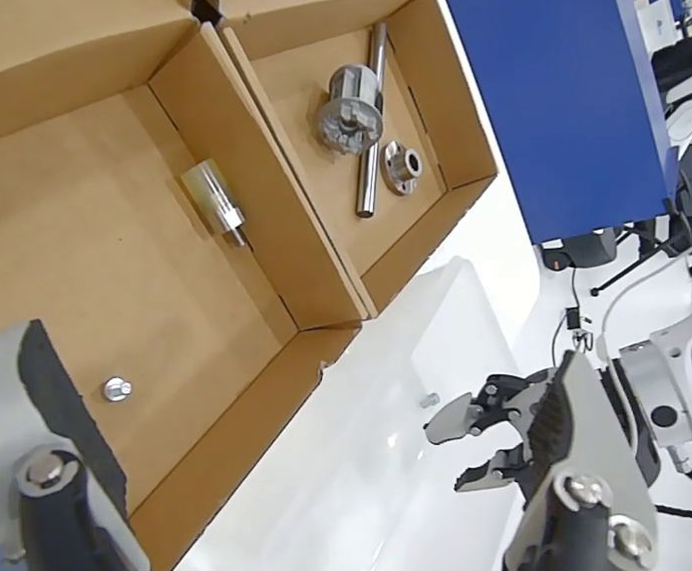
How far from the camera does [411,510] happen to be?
446 millimetres

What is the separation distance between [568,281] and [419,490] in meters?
2.67

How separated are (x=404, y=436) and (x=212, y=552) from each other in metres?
0.23

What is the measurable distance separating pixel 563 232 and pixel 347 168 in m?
0.79

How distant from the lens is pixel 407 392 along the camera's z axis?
476 millimetres

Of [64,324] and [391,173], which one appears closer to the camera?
[64,324]

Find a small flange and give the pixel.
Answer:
[402, 166]

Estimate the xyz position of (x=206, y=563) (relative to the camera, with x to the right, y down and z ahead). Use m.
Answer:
(-0.087, 0.173, 0.276)

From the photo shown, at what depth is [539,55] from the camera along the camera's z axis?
3.087 feet

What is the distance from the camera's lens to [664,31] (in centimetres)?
198.2

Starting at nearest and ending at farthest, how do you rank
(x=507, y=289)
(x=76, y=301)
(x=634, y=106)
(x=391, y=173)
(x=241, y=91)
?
(x=76, y=301) < (x=241, y=91) < (x=391, y=173) < (x=507, y=289) < (x=634, y=106)

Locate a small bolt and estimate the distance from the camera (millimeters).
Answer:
(115, 389), 247 millimeters

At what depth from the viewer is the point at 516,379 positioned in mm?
366

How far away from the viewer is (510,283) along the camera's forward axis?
0.71 m

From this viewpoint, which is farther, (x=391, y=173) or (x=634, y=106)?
(x=634, y=106)

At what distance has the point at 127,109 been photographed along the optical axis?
0.30m

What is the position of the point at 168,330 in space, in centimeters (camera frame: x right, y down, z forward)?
(-11.1, 2.8, 29.1)

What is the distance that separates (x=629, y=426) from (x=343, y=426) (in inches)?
8.30

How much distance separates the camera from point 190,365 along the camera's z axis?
0.30 meters
